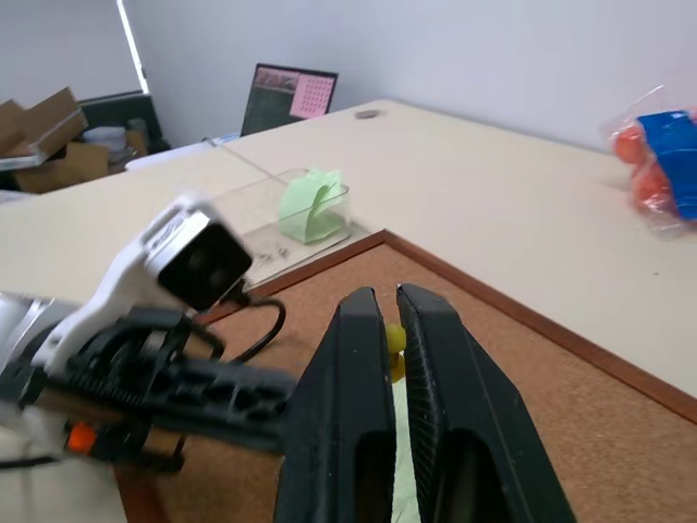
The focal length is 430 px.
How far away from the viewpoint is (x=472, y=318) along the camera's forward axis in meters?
0.33

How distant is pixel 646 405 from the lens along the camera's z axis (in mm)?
249

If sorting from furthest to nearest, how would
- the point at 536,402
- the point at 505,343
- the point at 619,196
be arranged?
the point at 619,196, the point at 505,343, the point at 536,402

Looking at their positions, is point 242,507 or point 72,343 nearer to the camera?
point 72,343

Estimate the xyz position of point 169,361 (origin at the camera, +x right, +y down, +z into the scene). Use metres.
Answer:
(-0.068, 0.040, 0.169)

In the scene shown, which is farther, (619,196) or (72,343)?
(619,196)

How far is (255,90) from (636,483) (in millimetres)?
1072

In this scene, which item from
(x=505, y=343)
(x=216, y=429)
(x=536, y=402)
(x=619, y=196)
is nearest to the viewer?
(x=216, y=429)

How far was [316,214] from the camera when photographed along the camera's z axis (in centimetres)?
46.3

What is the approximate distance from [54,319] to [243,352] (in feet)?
0.42

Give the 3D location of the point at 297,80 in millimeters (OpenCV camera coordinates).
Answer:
(-101, -411, 983)

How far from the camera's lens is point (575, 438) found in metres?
0.24

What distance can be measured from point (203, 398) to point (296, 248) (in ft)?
1.06

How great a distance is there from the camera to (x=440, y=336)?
74 millimetres

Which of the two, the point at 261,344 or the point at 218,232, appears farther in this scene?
the point at 261,344

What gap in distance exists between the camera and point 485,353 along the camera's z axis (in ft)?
0.23

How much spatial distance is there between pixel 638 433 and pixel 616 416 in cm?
1.2

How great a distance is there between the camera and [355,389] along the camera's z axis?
0.206 ft

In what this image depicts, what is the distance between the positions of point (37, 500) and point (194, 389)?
19.5 centimetres

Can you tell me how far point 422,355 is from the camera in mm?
71

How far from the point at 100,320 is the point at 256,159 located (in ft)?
1.99

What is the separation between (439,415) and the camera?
0.201 ft

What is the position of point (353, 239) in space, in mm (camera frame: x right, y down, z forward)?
(12, -23, 483)
